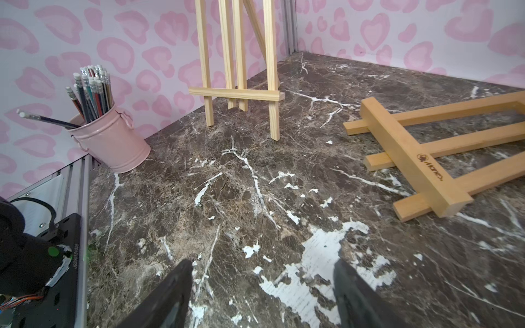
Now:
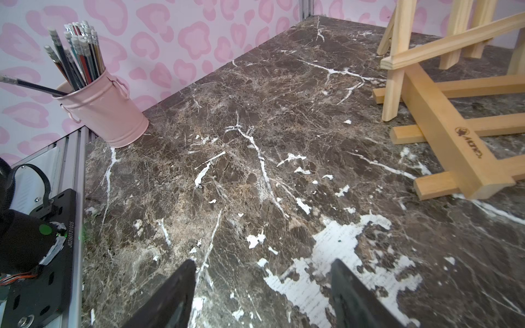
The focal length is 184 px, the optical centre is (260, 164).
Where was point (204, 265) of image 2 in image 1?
[205, 276]
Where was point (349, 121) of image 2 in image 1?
[330, 142]
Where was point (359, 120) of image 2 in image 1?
[339, 140]
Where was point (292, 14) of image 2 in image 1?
[279, 51]
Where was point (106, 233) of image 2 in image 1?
[110, 253]
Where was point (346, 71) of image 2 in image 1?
[327, 99]
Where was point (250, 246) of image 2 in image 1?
[246, 256]
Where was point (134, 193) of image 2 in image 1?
[137, 215]
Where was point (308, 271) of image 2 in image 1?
[299, 275]
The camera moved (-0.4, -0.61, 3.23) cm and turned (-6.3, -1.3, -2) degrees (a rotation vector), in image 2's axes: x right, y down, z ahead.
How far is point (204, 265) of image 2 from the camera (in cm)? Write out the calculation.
In image 1: (205, 276)
Lens distortion: small, but non-square pixels can throw off triangulation
Estimated depth ≈ 20.8 cm
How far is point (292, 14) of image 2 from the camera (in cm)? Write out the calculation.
In image 1: (279, 51)
Lens distortion: small, but non-square pixels can throw off triangulation
Estimated depth ≈ 60.8 cm
